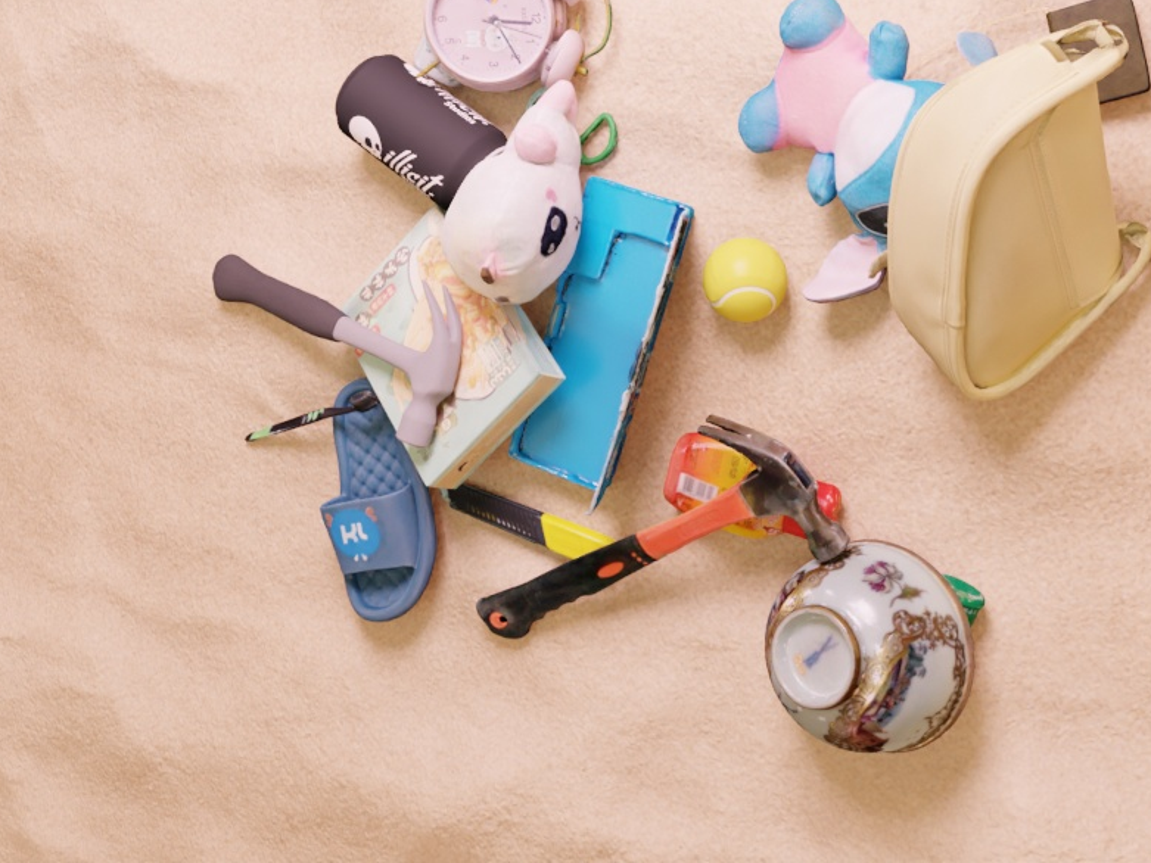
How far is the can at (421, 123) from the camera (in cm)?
112.2
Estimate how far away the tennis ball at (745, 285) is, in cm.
104.1
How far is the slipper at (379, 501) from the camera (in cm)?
117.0
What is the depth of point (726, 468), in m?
1.033
